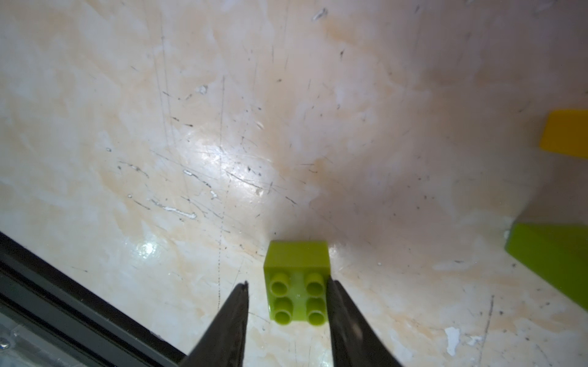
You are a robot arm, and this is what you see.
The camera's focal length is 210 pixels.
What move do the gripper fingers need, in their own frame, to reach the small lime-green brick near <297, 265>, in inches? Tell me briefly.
Approximately 0.2 inches to the right, 0.4 inches up and 0.2 inches forward.
